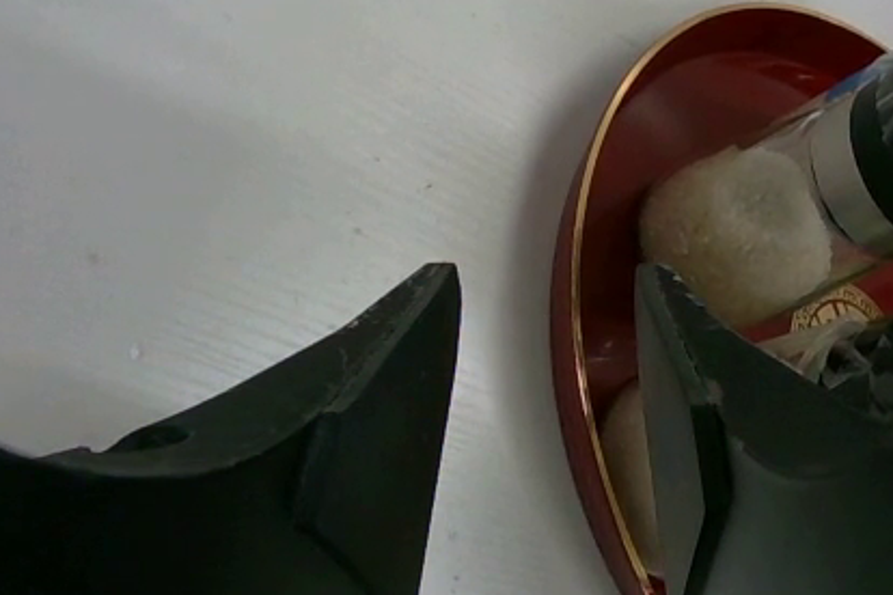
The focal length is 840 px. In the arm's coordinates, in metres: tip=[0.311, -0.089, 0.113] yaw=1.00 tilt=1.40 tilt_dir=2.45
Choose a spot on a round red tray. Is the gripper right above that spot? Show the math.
Round red tray: pixel (738, 67)
Spot straight below the gripper: (337, 394)
Offset right in the picture ~ 0.154 m
Offset up in the picture ~ 0.162 m
Picture right, in the arm's axes = (cos(yaw), sin(yaw)) = (cos(1.00), sin(1.00)) = (0.540, 0.841)
Picture up, in the arm's axes = (-sin(yaw), cos(yaw)) = (-0.841, 0.540)
Move = offset right * picture right + offset up * picture up = 0.154 * (0.540, 0.841) + 0.162 * (-0.841, 0.540) = (-0.053, 0.217) m
New position = tip + move = (0.311, -0.089) + (-0.053, 0.217) = (0.258, 0.128) m
Length of the move = sqrt((-0.053)**2 + 0.217**2) = 0.223 m
Lined up (within 0.02 m)? 0.223 >= 0.02, so no
